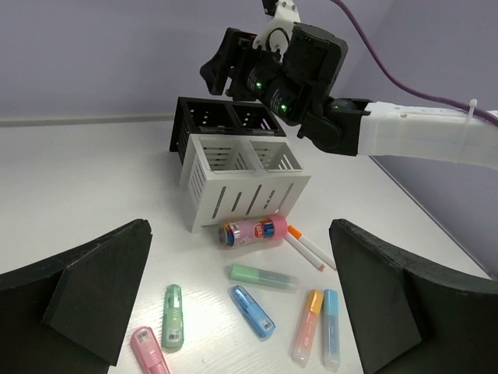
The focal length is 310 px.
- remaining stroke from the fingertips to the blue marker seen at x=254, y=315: 57 mm
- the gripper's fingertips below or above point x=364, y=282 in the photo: Above
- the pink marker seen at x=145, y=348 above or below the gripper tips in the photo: Below
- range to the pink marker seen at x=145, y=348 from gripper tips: 304 mm
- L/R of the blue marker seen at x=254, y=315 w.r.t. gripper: Right
